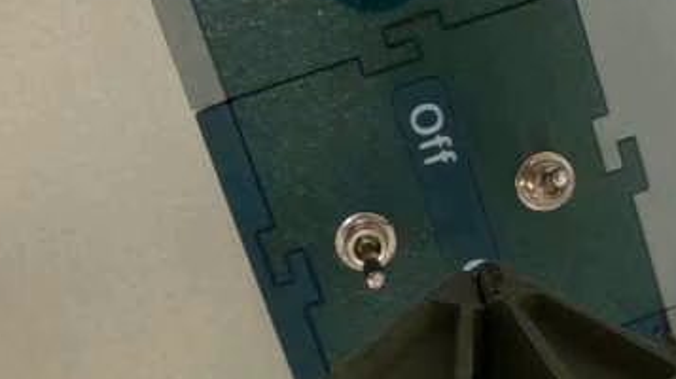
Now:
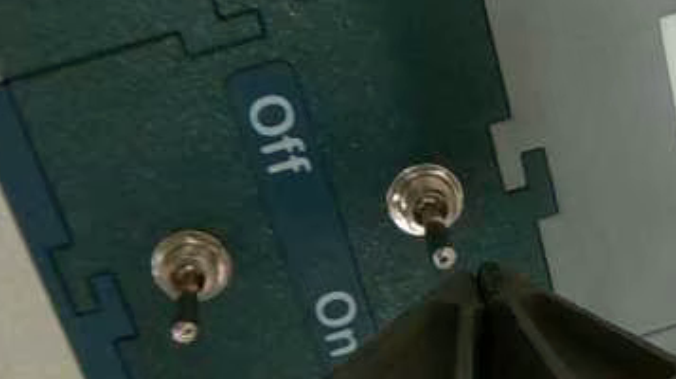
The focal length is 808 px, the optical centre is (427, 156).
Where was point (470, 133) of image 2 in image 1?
[577, 127]
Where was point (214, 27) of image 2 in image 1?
[385, 53]
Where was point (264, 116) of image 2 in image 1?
[420, 120]
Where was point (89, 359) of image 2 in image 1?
[284, 322]
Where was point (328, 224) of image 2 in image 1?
[470, 204]
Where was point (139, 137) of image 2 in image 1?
[326, 140]
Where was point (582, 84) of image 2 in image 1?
[660, 85]
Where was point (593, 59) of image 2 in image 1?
[668, 65]
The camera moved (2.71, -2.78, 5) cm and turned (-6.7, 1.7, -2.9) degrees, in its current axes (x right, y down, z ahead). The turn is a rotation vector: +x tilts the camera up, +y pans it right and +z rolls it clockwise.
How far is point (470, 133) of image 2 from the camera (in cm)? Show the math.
Match in image 1: (577, 127)
Lens distortion: small
Corrected for the turn = (577, 127) rotated by (6.7, -1.7, 2.9) degrees = (557, 39)
Shift in y = 39 − 133 = -94 px
Pixels from centre = 39 − 156 = -117 px
Depth = (focal length × move down − pixels from centre × move ahead) ÷ shift = (808 × (-2.78) − (-117) × 5) ÷ (-94) = (-2246.24 − (-585)) ÷ (-94) = -1661.24 ÷ (-94) = 17.7 cm
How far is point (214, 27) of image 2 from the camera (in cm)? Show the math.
Match in image 1: (385, 53)
Lens distortion: small
Corrected for the turn = (385, 53) rotated by (6.7, -1.7, 2.9) degrees = (368, -48)
Shift in x = 368 − 214 = 154 px
Pixels from centre = 368 − 427 = -59 px
Depth = (focal length × move right − pixels from centre × move ahead) ÷ shift = (808 × 2.71 − (-59) × 5) ÷ 154 = (2189.68 − (-295)) ÷ 154 = 2484.68 ÷ 154 = 16.1 cm
